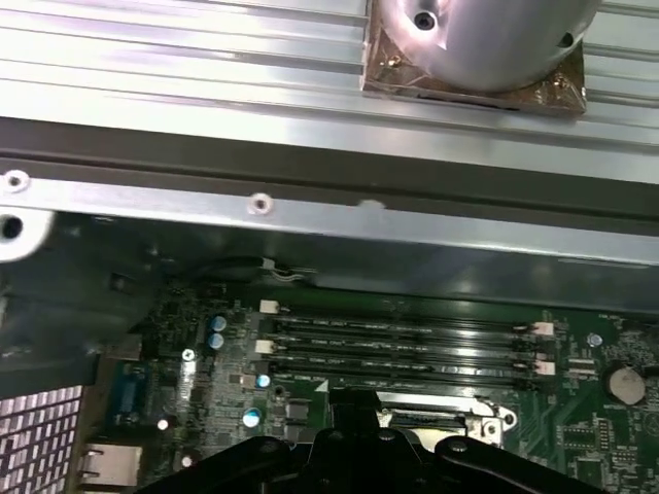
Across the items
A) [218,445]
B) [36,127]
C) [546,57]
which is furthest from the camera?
[546,57]

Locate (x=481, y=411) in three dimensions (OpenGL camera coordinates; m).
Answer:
(0.083, -0.087, -0.222)

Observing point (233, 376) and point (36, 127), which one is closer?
point (36, 127)

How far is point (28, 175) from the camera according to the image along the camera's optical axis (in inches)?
3.29

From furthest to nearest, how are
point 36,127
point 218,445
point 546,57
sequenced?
1. point 546,57
2. point 218,445
3. point 36,127

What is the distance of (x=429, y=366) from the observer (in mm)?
227

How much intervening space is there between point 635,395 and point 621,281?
107 millimetres

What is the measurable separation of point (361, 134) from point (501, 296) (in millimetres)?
143

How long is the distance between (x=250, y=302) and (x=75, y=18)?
236 millimetres

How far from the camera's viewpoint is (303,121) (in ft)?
0.922

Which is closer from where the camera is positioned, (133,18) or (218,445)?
(218,445)

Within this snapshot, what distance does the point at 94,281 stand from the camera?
0.421ft

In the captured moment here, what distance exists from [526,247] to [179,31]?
0.296 metres

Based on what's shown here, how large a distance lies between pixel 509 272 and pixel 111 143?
0.477 ft

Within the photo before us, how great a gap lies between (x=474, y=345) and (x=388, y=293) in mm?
57

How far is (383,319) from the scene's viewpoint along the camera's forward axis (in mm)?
231

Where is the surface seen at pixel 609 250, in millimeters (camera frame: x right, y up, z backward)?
(61, 0, -88)

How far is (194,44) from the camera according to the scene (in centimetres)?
28.6

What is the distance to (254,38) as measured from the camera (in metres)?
0.294

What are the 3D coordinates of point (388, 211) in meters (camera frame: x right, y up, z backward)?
(0.013, 0.009, -0.087)

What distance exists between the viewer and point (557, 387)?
0.755 ft

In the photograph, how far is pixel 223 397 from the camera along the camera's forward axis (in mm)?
218

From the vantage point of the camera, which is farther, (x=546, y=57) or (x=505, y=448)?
(x=546, y=57)
